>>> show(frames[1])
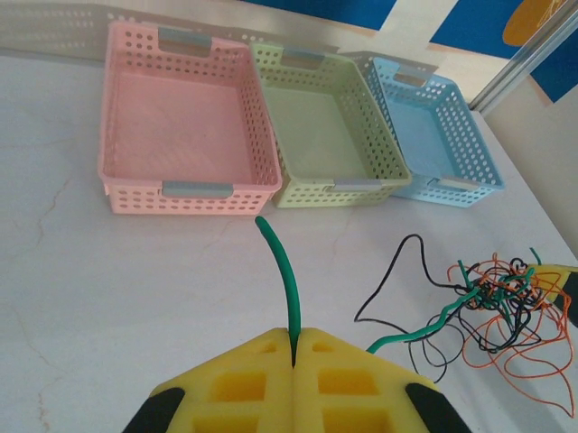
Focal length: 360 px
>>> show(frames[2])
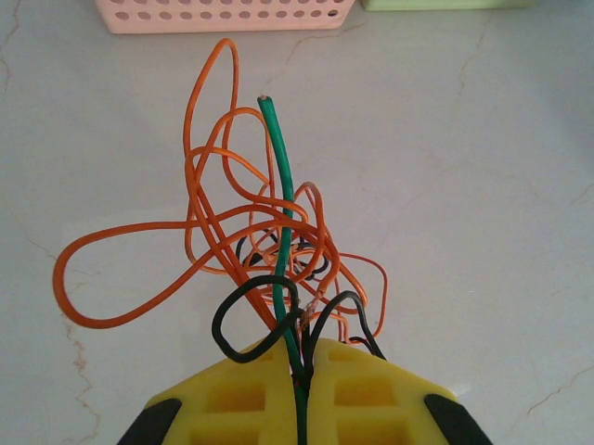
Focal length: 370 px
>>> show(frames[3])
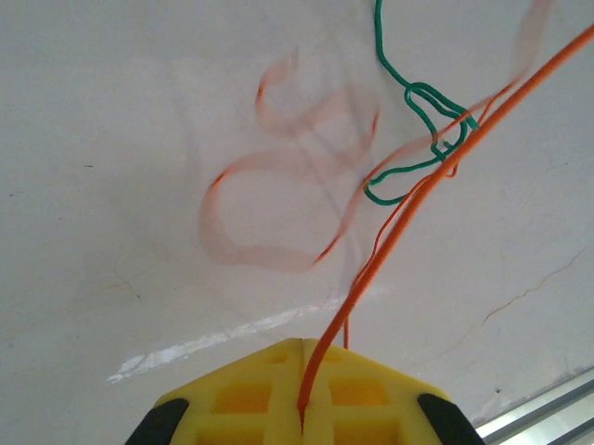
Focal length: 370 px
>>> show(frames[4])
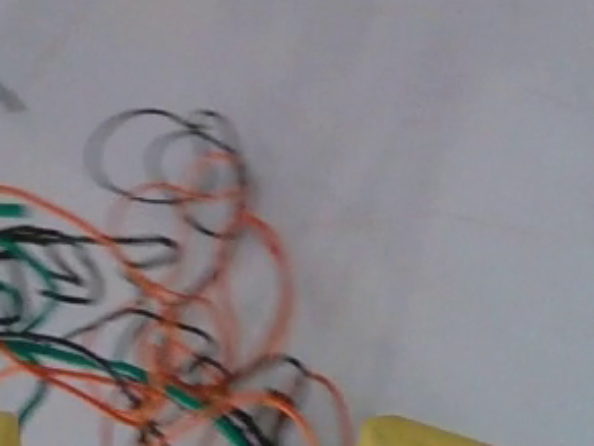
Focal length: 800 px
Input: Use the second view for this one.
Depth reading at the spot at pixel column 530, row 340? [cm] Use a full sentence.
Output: As far as I can tell, the spot at pixel column 530, row 340 is 30.1 cm from the camera.
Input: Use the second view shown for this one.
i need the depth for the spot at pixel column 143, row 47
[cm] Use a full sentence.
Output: The distance from the camera to the spot at pixel column 143, row 47 is 28.2 cm.
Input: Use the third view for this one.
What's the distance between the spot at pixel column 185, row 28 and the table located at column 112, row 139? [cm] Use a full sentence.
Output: The 3D distance between the spot at pixel column 185, row 28 and the table located at column 112, row 139 comes to 5.3 cm.
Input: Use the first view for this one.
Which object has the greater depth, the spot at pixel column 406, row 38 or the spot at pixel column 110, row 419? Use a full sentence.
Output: Ranking the spot at pixel column 406, row 38 and the spot at pixel column 110, row 419 by depth, the farther comes out as the spot at pixel column 406, row 38.
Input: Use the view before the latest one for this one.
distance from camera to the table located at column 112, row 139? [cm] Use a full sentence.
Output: The camera sees the table located at column 112, row 139 at a depth of 13.7 cm.
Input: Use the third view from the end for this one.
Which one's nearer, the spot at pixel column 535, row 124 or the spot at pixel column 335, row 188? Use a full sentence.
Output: Between the spot at pixel column 535, row 124 and the spot at pixel column 335, row 188, the one more in the foreground is the spot at pixel column 335, row 188.
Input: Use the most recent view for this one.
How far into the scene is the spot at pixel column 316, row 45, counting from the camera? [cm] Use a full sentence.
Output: In camera coordinates, the spot at pixel column 316, row 45 has a depth of 32.4 cm.
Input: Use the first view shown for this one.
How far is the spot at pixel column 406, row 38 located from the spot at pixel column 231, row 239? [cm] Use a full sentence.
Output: The distance separating the spot at pixel column 406, row 38 and the spot at pixel column 231, row 239 is roughly 54.3 cm.
